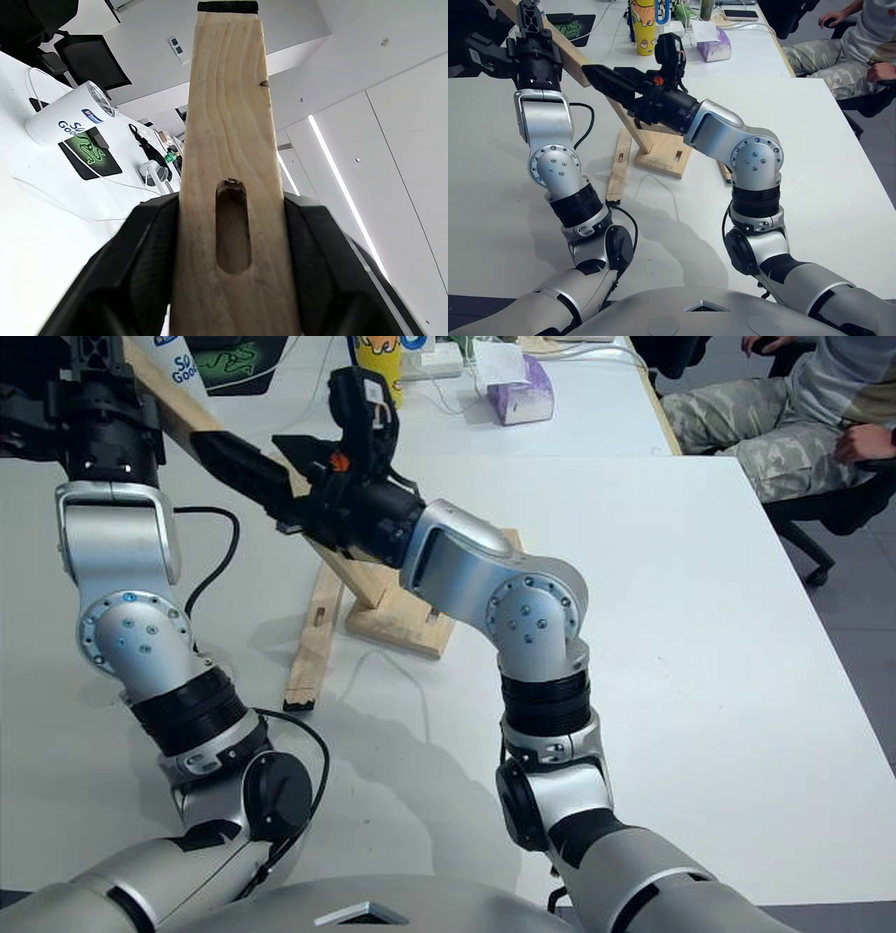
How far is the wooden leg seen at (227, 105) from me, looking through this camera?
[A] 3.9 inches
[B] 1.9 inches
[A] 3.9 inches
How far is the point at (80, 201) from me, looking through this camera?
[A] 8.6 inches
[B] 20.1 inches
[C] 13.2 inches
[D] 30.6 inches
[B] 20.1 inches
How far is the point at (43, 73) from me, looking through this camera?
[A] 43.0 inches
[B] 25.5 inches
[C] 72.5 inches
[B] 25.5 inches
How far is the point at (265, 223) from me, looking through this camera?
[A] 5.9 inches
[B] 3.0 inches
[B] 3.0 inches
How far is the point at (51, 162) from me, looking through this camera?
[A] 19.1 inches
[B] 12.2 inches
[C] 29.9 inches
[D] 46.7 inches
[A] 19.1 inches
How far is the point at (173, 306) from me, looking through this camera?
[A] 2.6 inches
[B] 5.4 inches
[A] 2.6 inches
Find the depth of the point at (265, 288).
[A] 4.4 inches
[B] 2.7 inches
[B] 2.7 inches
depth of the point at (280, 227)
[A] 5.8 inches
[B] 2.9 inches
[B] 2.9 inches
